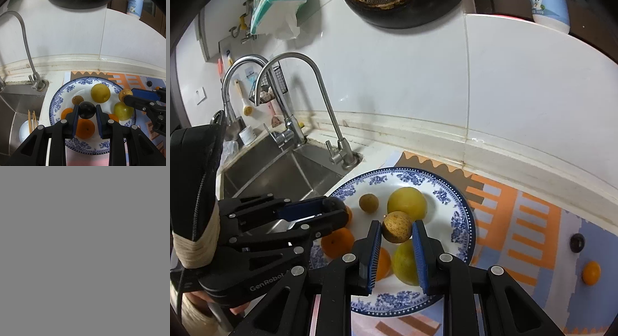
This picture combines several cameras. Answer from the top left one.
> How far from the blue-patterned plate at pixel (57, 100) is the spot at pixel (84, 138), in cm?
About 11 cm.
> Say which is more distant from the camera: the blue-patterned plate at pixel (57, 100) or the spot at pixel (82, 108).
Farther: the blue-patterned plate at pixel (57, 100)
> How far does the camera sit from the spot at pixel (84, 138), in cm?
Its depth is about 12 cm.
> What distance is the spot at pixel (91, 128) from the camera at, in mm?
Estimated at 123 mm.
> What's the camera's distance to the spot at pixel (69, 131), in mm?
Approximately 66 mm.
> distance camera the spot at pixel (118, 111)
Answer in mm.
145 mm, roughly.
